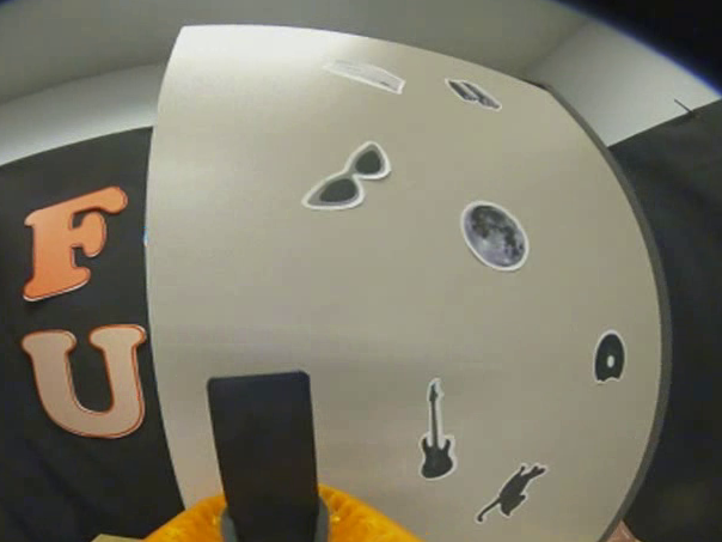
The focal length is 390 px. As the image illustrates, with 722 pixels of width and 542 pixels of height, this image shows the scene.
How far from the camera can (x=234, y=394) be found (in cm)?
10.5

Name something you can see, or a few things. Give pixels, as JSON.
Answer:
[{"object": "door", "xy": [416, 310]}]

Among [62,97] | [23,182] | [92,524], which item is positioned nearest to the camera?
[92,524]

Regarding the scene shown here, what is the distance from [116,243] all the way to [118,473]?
1.974ft

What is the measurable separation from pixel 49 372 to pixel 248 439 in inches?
33.26

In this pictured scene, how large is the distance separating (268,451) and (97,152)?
101.3cm

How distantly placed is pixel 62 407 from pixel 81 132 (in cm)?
101.1

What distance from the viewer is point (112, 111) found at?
0.997 m

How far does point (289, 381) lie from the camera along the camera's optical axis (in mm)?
112

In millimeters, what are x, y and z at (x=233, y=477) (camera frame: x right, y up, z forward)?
(-38, -73, 97)

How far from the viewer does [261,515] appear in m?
0.096

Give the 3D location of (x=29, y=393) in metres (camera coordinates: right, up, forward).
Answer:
(-0.759, -0.287, 0.586)

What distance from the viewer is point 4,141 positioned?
2.860 ft

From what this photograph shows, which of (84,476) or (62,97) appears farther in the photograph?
(62,97)

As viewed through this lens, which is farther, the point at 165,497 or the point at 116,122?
the point at 116,122

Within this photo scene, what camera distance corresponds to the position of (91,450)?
0.600 m

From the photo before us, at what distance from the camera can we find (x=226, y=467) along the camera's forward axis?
9.8 centimetres

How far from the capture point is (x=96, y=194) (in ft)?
2.382
